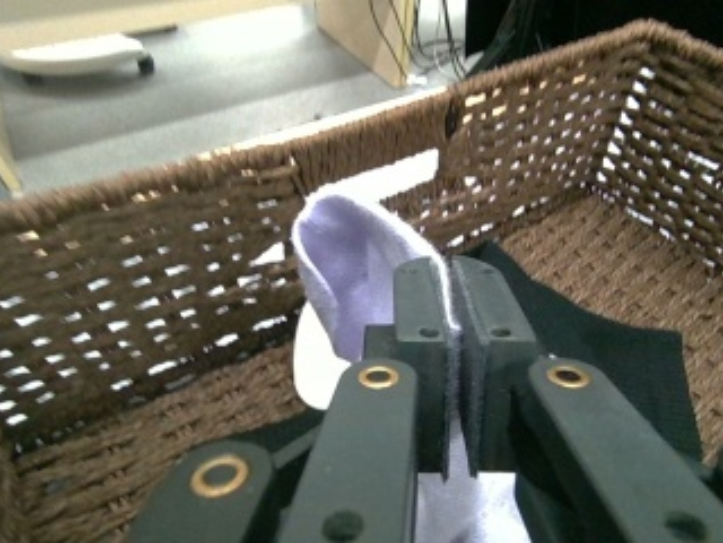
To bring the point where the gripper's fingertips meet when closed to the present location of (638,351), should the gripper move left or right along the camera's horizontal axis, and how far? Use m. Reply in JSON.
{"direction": "right", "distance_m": 0.128}

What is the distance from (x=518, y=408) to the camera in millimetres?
76

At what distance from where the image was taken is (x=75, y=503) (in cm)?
20.8

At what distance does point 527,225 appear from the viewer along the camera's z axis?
0.32 metres

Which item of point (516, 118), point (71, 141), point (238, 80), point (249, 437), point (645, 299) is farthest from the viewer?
point (238, 80)

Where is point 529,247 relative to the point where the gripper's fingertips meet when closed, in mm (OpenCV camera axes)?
(92, -23, 198)

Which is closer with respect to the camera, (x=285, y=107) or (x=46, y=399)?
(x=46, y=399)

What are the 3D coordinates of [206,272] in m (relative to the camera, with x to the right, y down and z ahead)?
(-0.066, 0.000, 0.215)

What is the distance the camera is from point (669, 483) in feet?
0.16

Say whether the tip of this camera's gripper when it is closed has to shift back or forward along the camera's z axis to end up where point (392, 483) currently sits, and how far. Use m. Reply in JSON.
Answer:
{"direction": "back", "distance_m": 0.061}

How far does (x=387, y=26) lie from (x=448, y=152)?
5.060ft

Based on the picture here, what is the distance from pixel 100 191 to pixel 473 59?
163.5cm

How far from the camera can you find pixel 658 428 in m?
0.22

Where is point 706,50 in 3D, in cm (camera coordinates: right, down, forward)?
(18.7, -12.0, 25.3)

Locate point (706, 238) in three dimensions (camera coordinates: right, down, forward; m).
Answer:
(0.213, -0.020, 0.289)

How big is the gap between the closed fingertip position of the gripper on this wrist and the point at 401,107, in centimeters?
13.5

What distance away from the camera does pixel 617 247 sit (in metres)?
0.31

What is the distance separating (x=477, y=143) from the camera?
257mm

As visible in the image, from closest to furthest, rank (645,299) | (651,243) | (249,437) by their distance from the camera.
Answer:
(249,437) → (645,299) → (651,243)

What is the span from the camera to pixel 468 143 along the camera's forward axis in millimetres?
254

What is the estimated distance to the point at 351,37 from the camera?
1.83m

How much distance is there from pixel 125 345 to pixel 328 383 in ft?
0.29

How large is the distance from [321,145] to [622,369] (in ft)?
0.60

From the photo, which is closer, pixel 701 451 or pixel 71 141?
pixel 701 451

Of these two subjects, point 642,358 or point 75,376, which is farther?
point 642,358

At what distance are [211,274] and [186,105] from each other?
158.3cm

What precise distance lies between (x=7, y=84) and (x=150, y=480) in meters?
1.94
